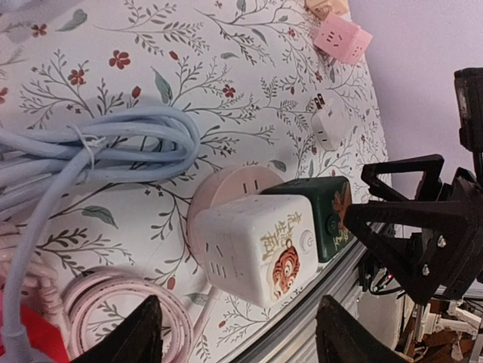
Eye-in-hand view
- If the rule is 'grab the white adapter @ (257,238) unless it is closer to the camera than the pink cube @ (341,38)', should the white adapter be grabbed?
- No
- If this photo were flipped top-to-bottom, which side of the pink cube @ (341,38) would the white adapter be on: left or right?
- Left
- If a flash went off at the camera, which object would its light reach first, the white adapter or the pink cube @ (341,38)?
- The white adapter
- Is the pink cube @ (341,38) more or less of a hazard to an arm working on the right side of the view than to one on the left?
- More
